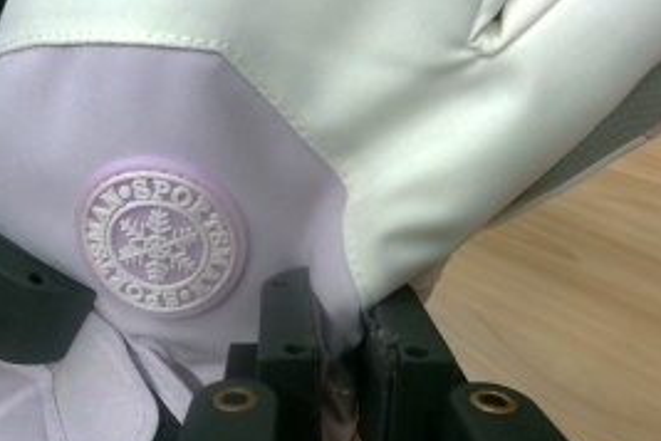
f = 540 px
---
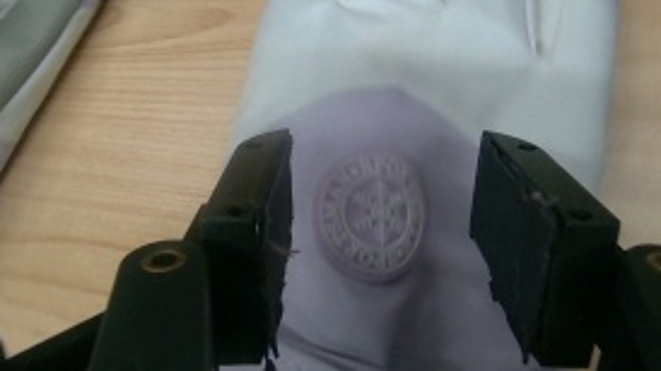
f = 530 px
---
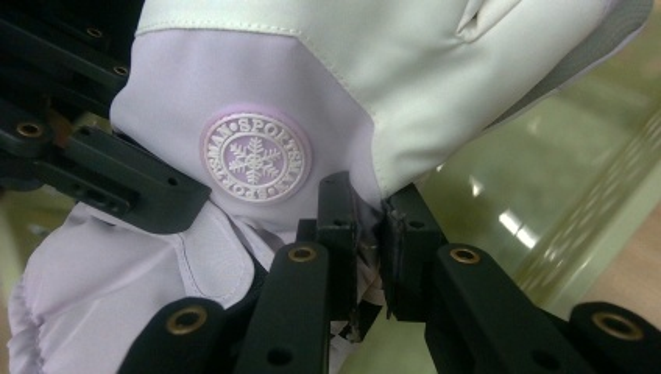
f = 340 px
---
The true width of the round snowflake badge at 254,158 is 2.8 centimetres.
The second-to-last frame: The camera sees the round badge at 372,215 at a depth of 10.3 centimetres.
